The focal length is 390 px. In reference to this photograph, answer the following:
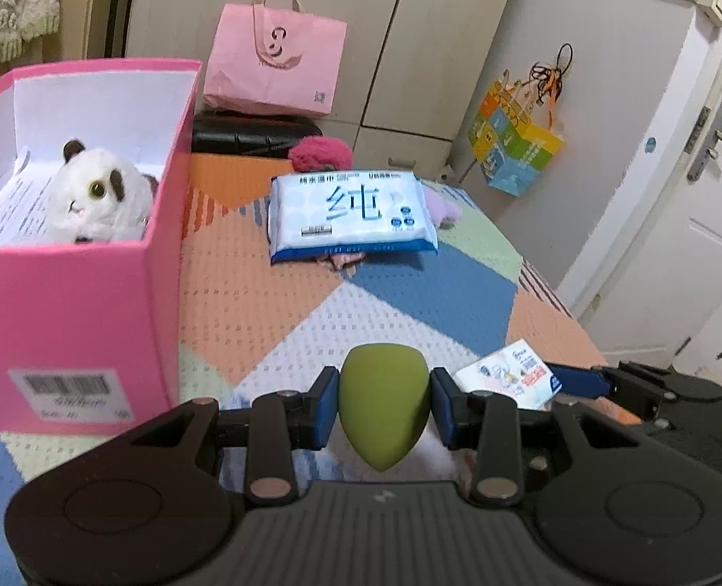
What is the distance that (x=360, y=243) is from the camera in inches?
10.83

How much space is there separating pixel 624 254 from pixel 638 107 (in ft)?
1.159

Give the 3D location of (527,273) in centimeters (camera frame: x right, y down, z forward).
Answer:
(16.8, -1.9, 36.6)

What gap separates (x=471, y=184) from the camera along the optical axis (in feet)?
3.775

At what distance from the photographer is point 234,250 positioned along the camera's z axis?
27.4 cm

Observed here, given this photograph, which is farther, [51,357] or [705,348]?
[705,348]

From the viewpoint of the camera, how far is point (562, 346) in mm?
291

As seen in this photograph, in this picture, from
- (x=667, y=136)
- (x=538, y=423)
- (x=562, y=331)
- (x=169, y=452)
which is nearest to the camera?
(x=169, y=452)

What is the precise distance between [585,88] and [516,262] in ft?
2.137

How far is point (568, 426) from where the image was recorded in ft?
0.258

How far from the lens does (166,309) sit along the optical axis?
138mm

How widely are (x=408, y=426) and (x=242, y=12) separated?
0.962 metres

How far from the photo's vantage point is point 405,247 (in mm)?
286

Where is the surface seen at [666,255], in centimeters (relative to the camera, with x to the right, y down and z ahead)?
(78.2, -9.2, 76.4)

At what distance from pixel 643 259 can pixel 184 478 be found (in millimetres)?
1011

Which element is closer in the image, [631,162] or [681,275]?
[631,162]

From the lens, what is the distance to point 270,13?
72.8 centimetres

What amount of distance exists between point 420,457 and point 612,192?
73.6 centimetres

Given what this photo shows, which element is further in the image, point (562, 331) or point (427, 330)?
point (562, 331)

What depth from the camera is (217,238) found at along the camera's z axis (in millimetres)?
279

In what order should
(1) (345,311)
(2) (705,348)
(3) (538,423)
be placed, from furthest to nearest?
(2) (705,348) > (1) (345,311) > (3) (538,423)

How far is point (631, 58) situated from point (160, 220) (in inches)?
35.77

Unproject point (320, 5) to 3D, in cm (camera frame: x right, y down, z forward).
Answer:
(-11.5, -73.8, 79.0)
